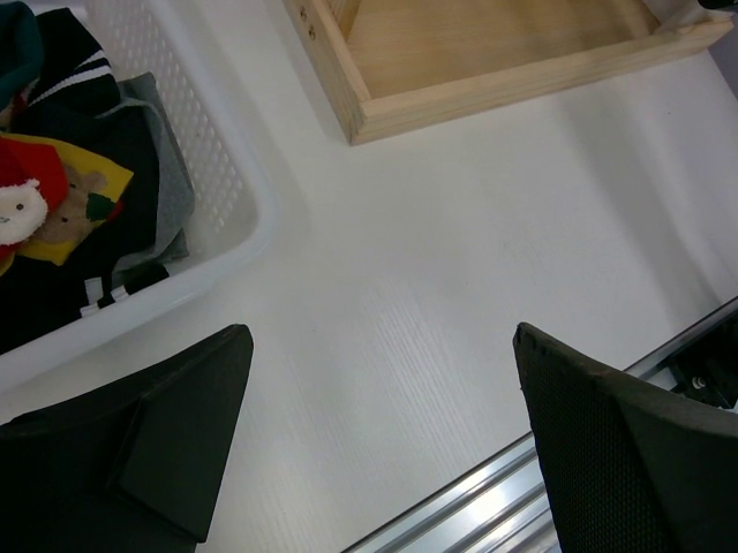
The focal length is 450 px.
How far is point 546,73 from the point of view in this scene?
467mm

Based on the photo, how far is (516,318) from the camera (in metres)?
0.44

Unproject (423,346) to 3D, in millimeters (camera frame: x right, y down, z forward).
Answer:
(44, 62, 405)

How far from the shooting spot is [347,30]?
418 millimetres

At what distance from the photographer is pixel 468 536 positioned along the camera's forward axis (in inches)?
14.68

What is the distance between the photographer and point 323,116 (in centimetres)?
43.2

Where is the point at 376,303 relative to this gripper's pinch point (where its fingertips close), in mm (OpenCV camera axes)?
(0, 4, 252)

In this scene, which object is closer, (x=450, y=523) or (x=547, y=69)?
(x=450, y=523)

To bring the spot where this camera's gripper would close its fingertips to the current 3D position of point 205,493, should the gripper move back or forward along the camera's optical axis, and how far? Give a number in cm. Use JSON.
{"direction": "back", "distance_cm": 3.6}

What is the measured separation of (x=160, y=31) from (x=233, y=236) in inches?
5.75

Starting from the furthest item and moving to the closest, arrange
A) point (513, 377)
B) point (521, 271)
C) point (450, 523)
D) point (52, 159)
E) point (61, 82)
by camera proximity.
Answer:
point (521, 271) → point (513, 377) → point (450, 523) → point (61, 82) → point (52, 159)

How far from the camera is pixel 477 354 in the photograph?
1.372 feet

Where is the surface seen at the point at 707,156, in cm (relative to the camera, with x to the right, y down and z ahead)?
(44.1, -16.1, 59.1)

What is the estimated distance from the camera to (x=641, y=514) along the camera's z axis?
0.08m

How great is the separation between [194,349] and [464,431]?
0.33m

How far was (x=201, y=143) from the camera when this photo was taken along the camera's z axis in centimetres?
31.8

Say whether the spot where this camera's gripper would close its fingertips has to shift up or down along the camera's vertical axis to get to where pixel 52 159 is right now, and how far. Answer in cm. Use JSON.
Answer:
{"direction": "up", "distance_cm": 9.2}

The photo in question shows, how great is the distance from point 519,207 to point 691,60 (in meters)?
0.41

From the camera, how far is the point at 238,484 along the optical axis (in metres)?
0.33

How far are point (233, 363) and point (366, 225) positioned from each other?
0.29 metres

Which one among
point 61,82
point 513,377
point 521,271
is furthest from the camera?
point 521,271

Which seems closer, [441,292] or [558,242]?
[441,292]

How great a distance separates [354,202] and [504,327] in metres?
0.19

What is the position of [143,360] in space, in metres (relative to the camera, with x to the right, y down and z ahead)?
(-0.173, 0.062, 0.335)

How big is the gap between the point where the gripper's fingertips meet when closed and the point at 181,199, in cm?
23.3

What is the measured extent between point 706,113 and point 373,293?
0.56 meters
